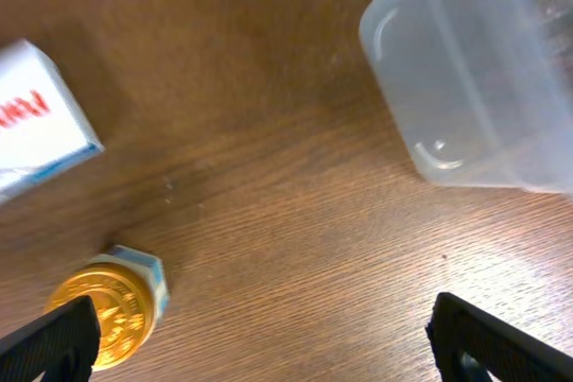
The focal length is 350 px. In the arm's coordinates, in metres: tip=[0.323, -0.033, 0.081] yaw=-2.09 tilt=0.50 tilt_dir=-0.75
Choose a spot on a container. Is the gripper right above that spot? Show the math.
Container: at (489, 67)
Spot straight below the gripper: (243, 259)
Offset right in the image ≈ 0.152 m
Offset up in the image ≈ 0.117 m
Image right, in the arm's axes = (cos(yaw), sin(yaw)) = (cos(-2.09), sin(-2.09)) = (-0.496, -0.868)
Image up, in the arm's axes = (-sin(yaw), cos(yaw)) = (0.868, -0.496)
Move = offset right · image right + offset up · image up = 0.152 · (-0.496, -0.868) + 0.117 · (0.868, -0.496) = (0.026, -0.190) m
Target = tip + move = (0.323, -0.033) + (0.026, -0.190) = (0.349, -0.223) m
Distance to move = √(0.026² + (-0.190)²) = 0.192 m
Lined up (within 0.02 m)? 0.192 ≥ 0.02, so no
